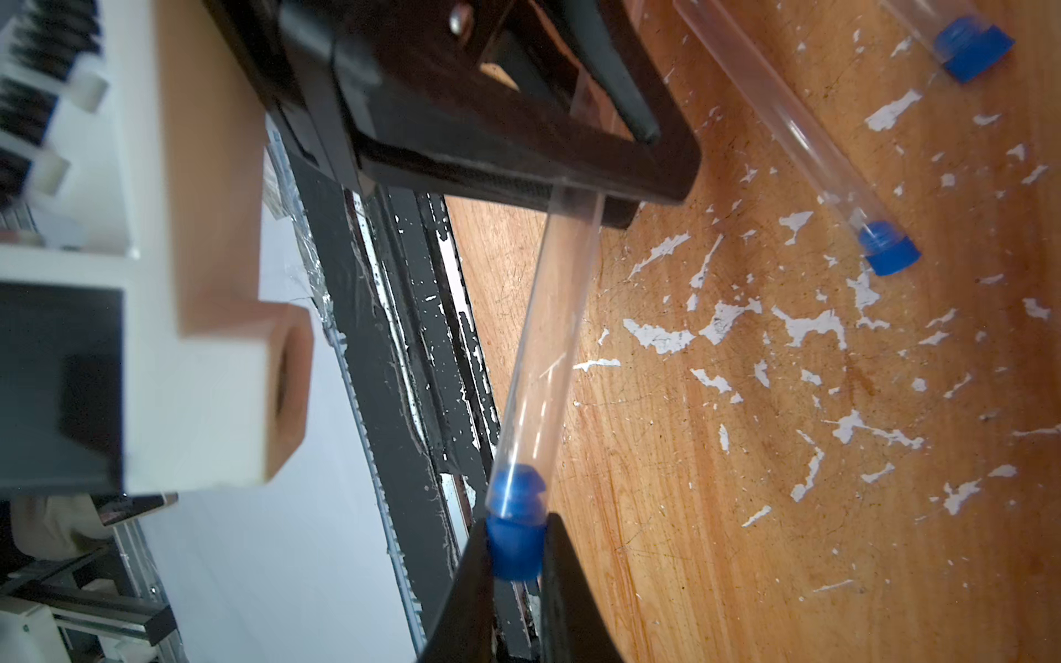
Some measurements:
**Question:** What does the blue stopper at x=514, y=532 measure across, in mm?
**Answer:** 14 mm

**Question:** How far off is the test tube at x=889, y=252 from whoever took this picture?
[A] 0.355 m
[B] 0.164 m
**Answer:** [B]

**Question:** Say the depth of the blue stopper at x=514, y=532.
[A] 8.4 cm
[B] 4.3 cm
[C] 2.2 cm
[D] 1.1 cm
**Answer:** [A]

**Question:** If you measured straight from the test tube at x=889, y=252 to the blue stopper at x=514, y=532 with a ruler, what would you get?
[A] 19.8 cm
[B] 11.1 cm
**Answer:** [A]

